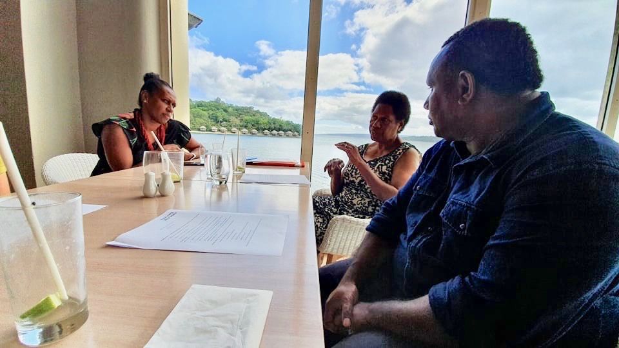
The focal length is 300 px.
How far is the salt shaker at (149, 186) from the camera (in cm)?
101.5
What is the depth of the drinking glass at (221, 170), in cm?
126.5
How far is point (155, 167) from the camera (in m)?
1.140
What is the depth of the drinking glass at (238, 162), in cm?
149.0
